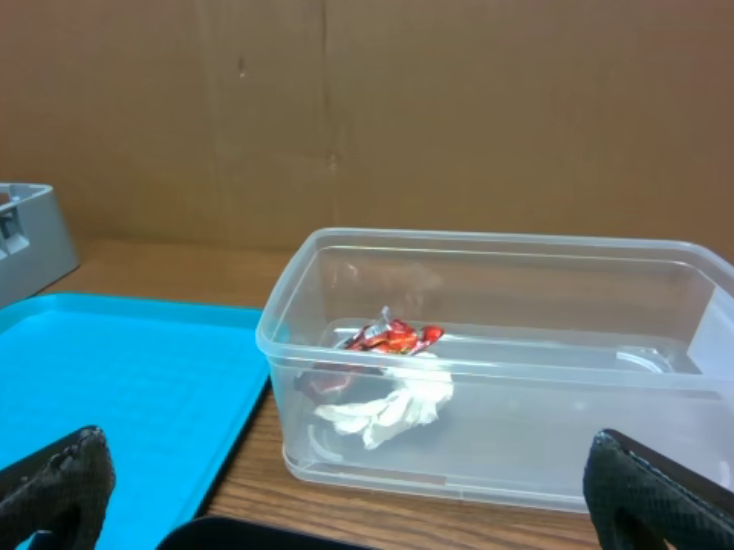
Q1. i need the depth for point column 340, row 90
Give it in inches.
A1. Depth: 22.0 inches.

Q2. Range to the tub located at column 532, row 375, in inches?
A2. About 10.1 inches from the camera.

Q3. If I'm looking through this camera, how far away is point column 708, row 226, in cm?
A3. Depth: 55.8 centimeters.

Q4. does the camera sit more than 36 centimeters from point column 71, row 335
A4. yes

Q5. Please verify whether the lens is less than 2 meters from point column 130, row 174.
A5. yes

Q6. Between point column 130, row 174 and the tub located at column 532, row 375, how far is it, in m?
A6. Roughly 0.597 meters.

